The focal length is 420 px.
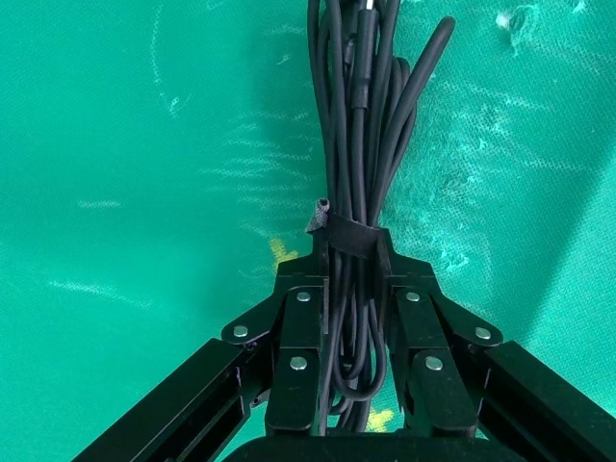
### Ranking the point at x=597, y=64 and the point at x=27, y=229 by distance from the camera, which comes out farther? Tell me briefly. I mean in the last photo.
The point at x=27, y=229 is the farther one.

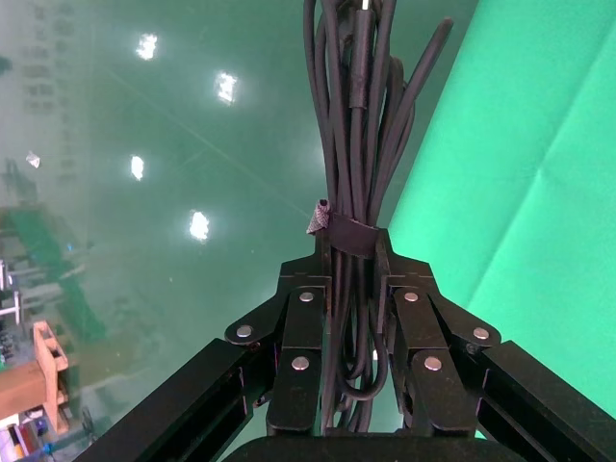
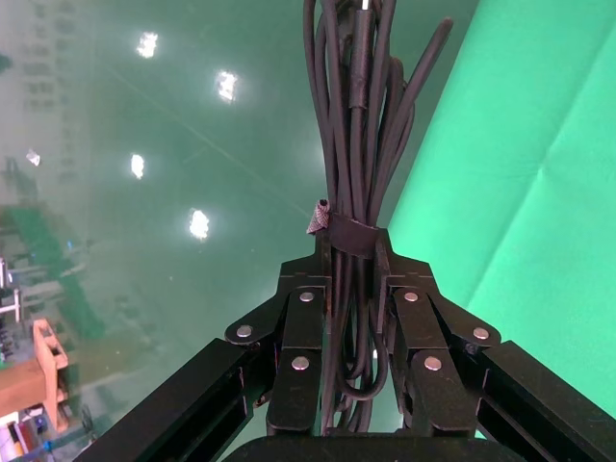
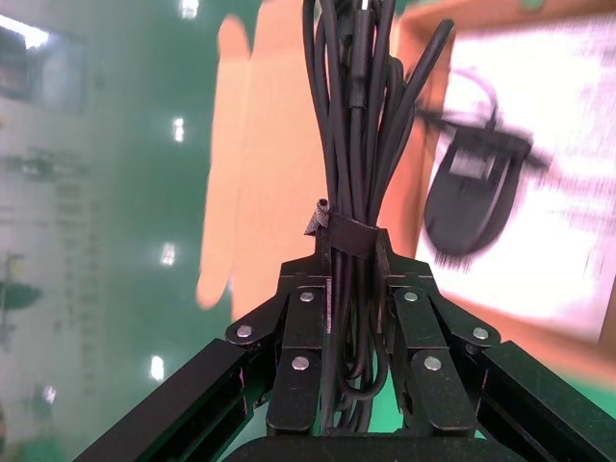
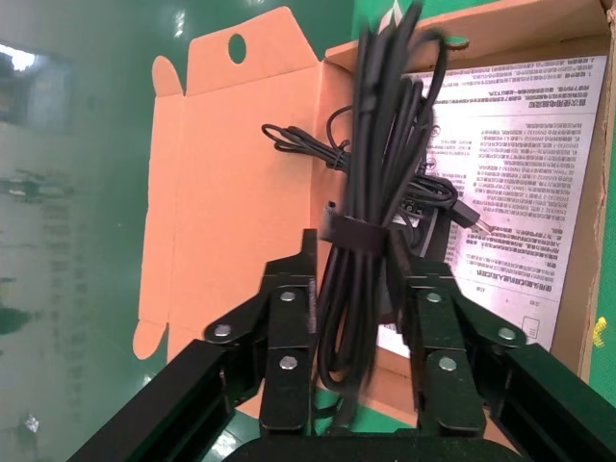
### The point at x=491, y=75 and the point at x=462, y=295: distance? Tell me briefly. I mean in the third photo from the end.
Somewhere around 21.3 cm.

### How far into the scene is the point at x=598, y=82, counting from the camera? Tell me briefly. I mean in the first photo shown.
Roughly 17.6 cm from the viewpoint.

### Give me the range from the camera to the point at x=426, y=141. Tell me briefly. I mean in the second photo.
Its depth is about 41.8 cm.

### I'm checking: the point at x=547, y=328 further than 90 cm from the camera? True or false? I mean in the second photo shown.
False.

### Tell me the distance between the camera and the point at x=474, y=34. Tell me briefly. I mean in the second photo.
Around 36.7 cm.

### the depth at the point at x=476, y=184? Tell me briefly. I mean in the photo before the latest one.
Roughly 30.5 cm from the viewpoint.

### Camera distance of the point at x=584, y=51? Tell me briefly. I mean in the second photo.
The depth is 31.6 cm.

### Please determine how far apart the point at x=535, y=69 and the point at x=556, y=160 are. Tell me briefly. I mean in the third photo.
I'd say 7.8 cm.

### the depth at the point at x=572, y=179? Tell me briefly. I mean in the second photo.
33.8 cm.

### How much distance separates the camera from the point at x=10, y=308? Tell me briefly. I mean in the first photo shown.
22.7 cm, roughly.

